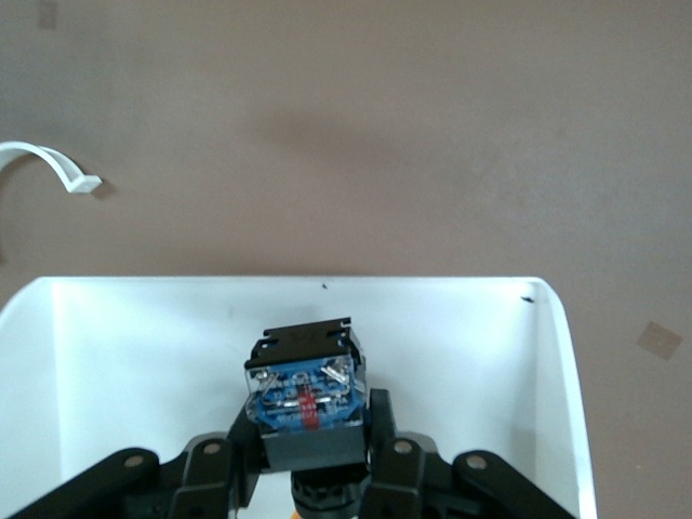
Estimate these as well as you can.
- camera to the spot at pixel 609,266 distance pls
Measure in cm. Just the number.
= 36.6
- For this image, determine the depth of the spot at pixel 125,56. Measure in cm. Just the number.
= 44.6
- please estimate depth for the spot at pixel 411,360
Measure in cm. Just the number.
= 20.1
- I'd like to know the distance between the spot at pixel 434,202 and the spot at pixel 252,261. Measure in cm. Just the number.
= 19.2
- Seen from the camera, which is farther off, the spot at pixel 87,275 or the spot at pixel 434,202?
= spot at pixel 87,275
